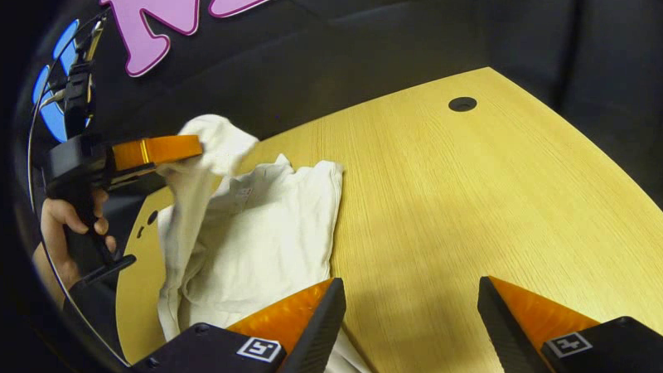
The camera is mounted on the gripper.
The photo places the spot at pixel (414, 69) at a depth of 49.3 centimeters.
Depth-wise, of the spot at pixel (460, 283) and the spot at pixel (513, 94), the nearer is the spot at pixel (460, 283).
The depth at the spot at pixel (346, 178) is 40.7 centimeters.
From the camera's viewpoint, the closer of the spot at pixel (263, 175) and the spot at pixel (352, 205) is the spot at pixel (352, 205).
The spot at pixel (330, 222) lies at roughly 33.5 centimeters from the camera.
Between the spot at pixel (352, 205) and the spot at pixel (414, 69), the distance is 36.6 centimeters.
